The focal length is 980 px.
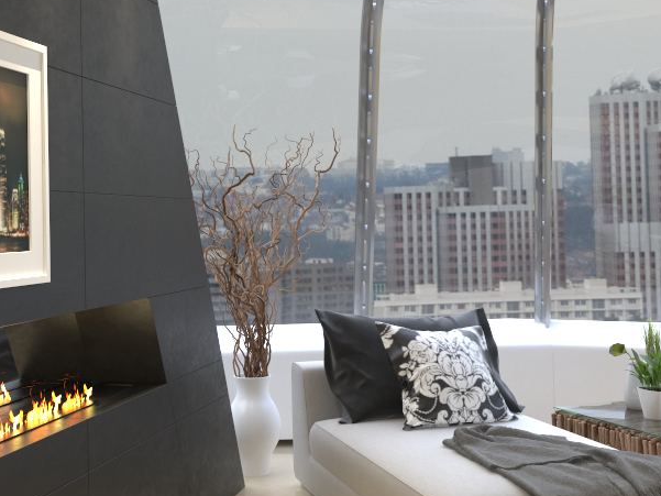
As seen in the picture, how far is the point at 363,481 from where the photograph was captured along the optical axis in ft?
14.5

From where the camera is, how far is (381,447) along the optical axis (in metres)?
4.53

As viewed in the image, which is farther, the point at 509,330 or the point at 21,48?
the point at 509,330

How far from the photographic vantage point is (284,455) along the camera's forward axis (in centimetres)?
625

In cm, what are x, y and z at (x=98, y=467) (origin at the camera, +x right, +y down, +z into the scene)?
(-88, 83, 367)

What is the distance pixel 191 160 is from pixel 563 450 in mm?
3330

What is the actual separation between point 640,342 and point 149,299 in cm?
362

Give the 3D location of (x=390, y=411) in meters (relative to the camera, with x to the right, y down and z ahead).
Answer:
(0.30, 0.83, 5.07)

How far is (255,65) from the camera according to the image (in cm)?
636

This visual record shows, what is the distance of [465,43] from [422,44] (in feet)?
0.94

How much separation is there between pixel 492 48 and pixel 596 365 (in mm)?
2178

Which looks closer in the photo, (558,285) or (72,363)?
(72,363)

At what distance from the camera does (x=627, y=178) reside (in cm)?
665

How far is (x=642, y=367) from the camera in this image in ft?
17.2

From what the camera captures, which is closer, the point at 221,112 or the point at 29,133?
the point at 29,133

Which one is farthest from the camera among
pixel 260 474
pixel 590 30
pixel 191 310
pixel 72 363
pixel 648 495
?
pixel 590 30

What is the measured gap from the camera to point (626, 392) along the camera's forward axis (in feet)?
18.0

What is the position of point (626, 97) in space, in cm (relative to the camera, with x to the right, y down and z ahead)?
(191, -98, 648)

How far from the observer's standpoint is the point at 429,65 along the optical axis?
6.52 meters

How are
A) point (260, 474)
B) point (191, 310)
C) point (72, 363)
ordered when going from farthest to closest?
point (260, 474) → point (191, 310) → point (72, 363)

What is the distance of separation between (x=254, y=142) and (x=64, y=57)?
3147 mm

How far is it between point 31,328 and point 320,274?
320cm

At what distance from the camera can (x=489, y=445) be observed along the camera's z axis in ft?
14.1
